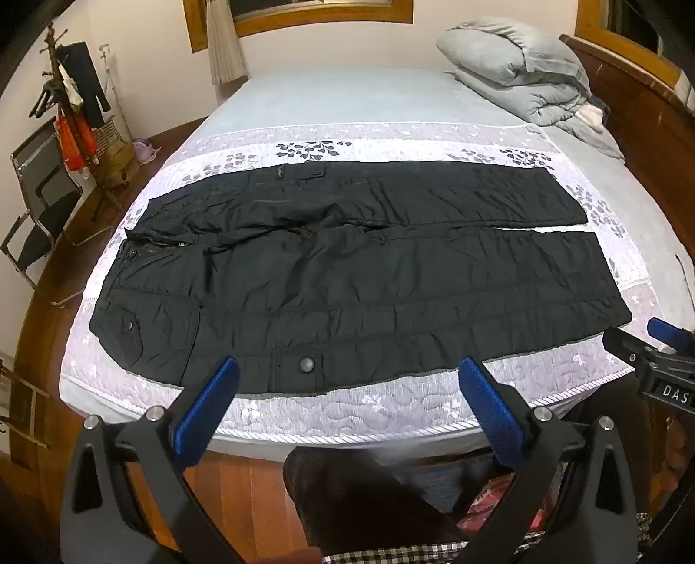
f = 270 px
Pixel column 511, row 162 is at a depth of 55.1 cm.
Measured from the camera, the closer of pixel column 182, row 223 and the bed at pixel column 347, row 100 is pixel column 182, row 223.
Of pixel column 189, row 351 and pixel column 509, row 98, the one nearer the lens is pixel column 189, row 351.
